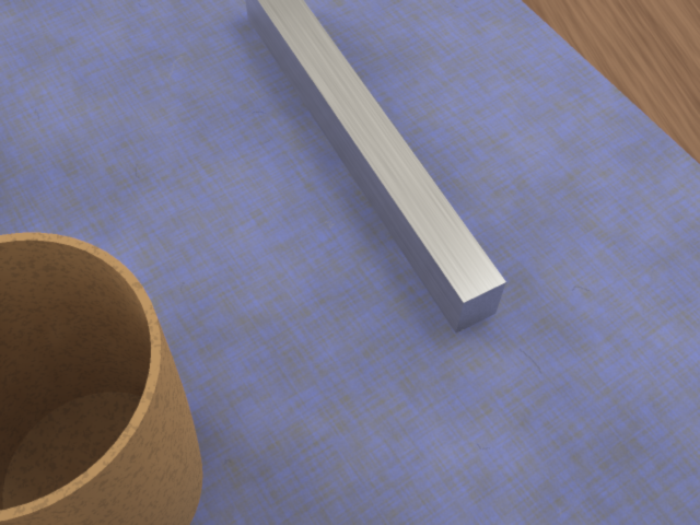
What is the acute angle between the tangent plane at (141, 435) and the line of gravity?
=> 0°
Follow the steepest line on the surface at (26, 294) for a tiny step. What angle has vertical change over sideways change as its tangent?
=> 89°
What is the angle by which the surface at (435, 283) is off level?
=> 90°
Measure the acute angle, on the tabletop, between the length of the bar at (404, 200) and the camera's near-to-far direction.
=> 29°
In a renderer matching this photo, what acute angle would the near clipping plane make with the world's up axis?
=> 59°
